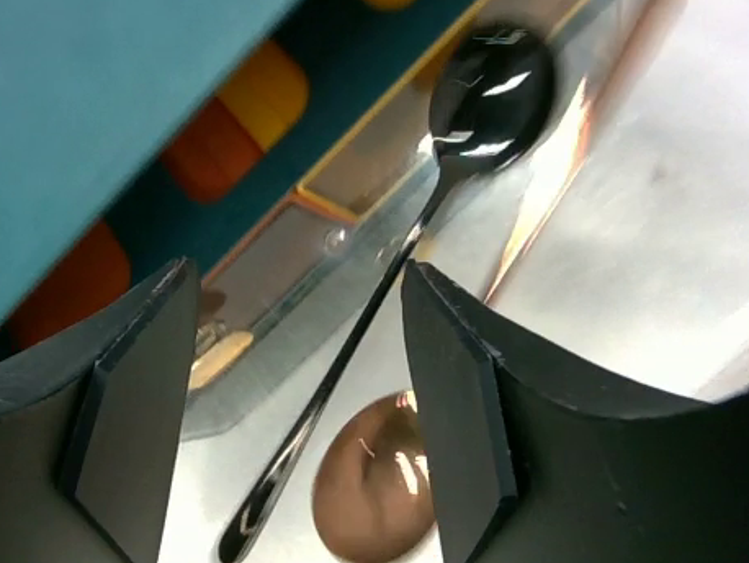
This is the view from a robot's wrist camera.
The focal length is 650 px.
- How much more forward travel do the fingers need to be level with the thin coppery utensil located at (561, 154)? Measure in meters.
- 0.168 m.
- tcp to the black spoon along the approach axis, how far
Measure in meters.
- 0.077 m.
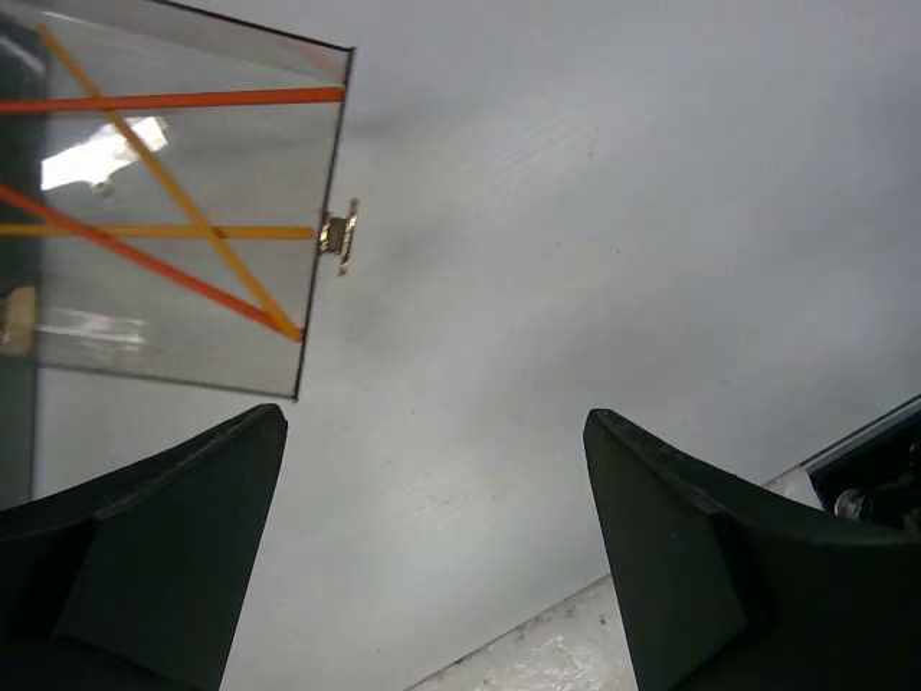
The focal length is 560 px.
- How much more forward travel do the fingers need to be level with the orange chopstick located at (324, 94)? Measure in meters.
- 0.269 m.
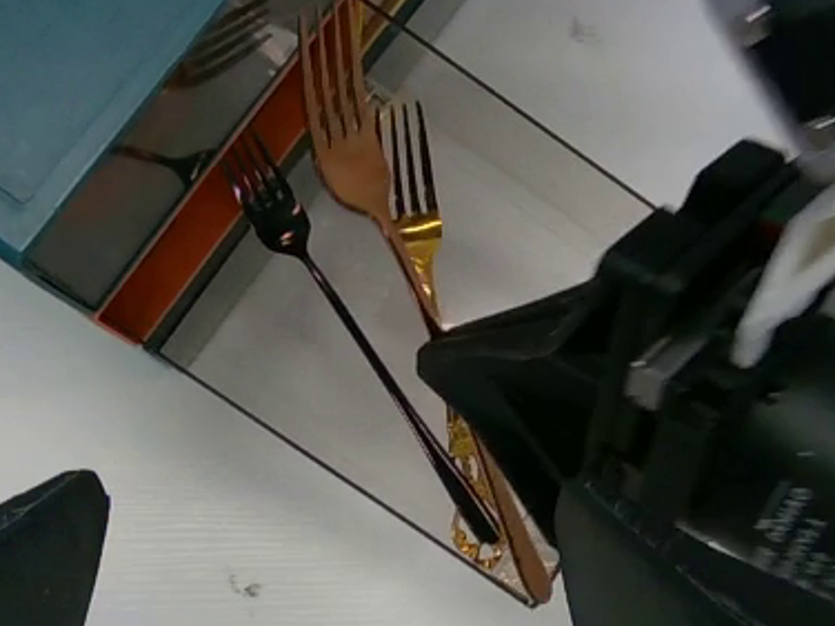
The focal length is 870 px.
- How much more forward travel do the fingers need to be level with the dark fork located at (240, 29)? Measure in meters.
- 0.171 m.
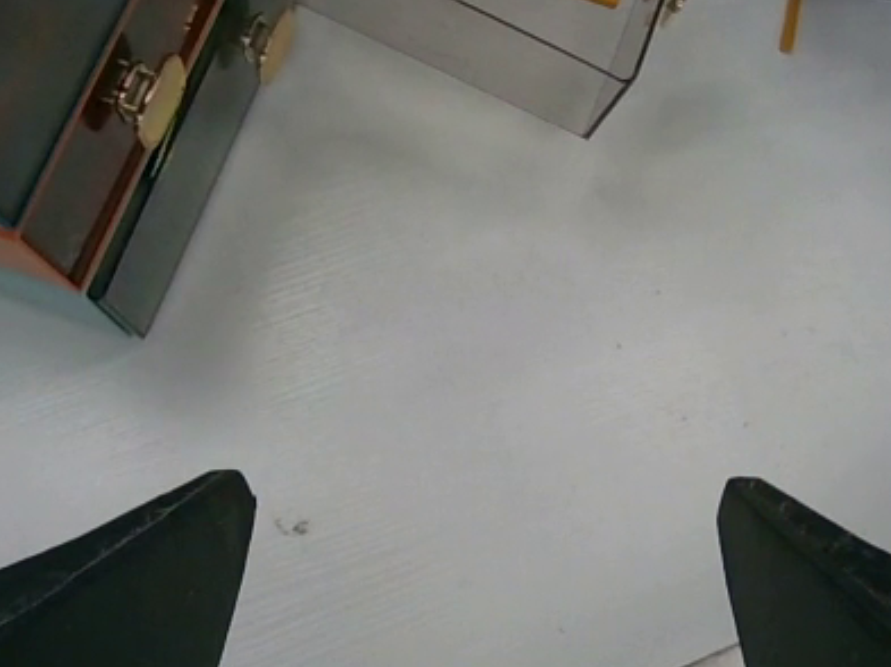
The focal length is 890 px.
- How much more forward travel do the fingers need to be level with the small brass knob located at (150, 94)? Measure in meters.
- 0.227 m.
